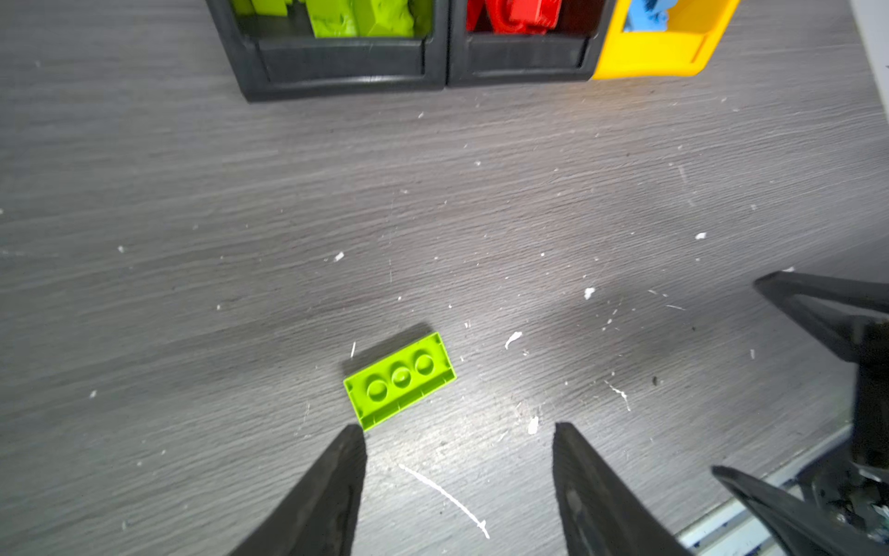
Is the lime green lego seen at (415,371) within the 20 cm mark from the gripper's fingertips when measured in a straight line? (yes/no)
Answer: yes
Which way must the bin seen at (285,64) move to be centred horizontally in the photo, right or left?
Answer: right
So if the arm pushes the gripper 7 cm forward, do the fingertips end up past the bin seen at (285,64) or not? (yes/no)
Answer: no
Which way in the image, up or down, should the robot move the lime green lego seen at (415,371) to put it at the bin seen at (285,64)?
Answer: up
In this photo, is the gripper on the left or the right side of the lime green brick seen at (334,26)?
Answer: right
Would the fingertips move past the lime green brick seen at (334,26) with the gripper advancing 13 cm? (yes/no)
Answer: no
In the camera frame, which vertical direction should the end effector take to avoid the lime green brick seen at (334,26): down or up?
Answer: down
